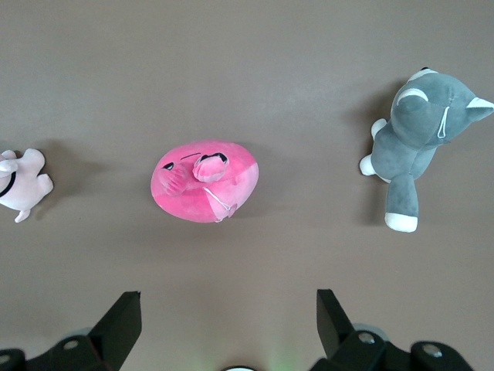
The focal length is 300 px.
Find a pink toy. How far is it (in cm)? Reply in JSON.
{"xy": [203, 179], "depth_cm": 42.4}
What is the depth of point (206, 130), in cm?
59.5
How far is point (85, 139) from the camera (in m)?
0.603
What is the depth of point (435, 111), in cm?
43.6
